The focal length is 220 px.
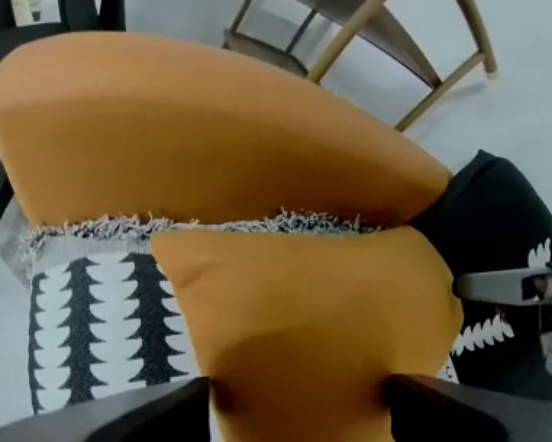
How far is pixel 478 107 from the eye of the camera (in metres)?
0.350

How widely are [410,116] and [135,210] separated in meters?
0.505

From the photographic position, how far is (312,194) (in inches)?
9.57

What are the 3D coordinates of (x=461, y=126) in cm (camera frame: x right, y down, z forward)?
(38.6, -23.1, 38.3)

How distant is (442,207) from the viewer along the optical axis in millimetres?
334

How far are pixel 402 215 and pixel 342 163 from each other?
6.77 inches

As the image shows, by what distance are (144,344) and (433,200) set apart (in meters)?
0.439

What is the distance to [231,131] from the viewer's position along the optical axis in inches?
6.78

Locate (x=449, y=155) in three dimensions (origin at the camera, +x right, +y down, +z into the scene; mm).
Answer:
(367, -163, 400)

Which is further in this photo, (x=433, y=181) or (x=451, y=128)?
(x=451, y=128)

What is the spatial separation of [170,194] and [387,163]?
231 mm

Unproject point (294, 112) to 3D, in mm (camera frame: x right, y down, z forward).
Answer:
(14, -91, 182)

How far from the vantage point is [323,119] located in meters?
0.194

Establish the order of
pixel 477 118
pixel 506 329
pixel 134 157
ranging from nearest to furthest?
pixel 134 157 < pixel 506 329 < pixel 477 118

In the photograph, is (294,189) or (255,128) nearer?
(255,128)

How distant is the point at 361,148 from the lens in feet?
0.728

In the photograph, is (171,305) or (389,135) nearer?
(171,305)

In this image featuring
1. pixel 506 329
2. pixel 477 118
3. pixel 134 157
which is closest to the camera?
pixel 134 157

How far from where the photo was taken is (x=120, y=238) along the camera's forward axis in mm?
184

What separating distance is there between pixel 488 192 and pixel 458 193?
0.176 feet

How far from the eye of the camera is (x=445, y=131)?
0.412 metres

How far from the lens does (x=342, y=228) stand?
0.284m
